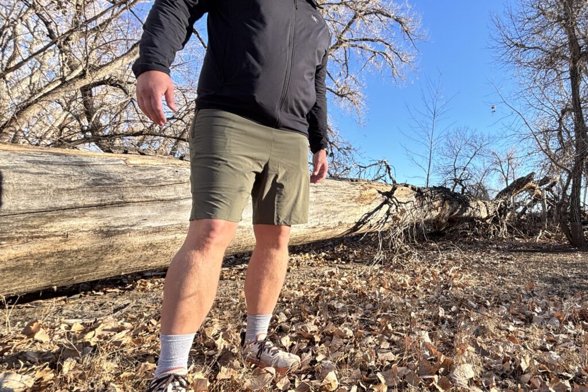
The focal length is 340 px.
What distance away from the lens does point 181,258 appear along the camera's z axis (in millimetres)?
1378

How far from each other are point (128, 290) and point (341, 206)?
8.68 feet

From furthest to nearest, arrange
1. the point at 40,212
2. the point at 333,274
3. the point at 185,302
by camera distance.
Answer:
the point at 333,274 > the point at 40,212 > the point at 185,302

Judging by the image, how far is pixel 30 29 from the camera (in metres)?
4.76

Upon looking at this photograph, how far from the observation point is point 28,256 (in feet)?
7.73

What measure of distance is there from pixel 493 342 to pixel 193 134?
225 cm

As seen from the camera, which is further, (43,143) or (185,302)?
(43,143)

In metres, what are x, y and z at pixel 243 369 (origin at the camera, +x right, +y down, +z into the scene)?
(-0.24, 0.83, 1.61)

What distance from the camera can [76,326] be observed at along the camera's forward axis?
215 cm

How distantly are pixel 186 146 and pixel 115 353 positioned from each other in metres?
5.38

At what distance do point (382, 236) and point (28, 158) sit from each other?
4.66 m

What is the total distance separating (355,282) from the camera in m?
3.70

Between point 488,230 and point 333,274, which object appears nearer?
point 333,274

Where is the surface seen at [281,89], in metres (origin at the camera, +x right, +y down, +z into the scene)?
(-0.06, -0.50, 1.59)

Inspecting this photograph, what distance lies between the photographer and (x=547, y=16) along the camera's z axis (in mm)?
5691

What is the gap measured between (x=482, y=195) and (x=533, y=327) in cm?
502

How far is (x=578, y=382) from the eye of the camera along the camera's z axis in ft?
6.03

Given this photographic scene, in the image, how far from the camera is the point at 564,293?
3570mm

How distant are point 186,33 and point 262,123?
54cm

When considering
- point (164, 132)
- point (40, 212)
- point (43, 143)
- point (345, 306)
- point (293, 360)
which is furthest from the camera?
point (164, 132)

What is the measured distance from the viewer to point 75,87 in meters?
5.09

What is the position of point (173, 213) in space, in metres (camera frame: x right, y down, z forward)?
(-1.07, 0.16, 3.00)
